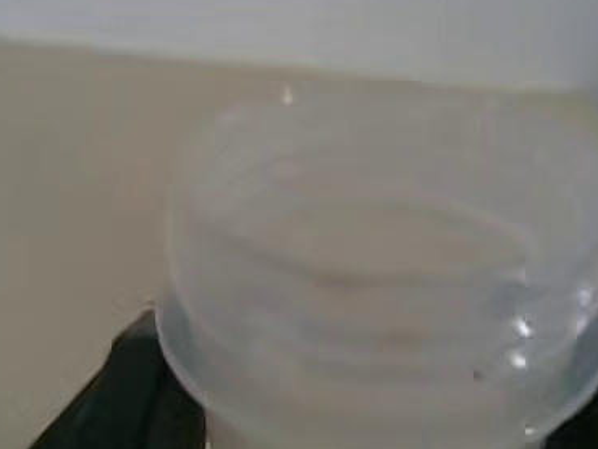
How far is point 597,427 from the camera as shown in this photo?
7.0 cm

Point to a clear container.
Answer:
(387, 310)

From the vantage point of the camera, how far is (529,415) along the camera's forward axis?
0.236 feet

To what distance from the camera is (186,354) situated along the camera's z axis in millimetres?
78

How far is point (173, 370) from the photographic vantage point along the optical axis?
0.242 ft

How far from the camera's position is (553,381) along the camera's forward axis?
0.238 feet

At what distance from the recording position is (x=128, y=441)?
63mm

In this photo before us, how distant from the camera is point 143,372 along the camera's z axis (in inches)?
2.77
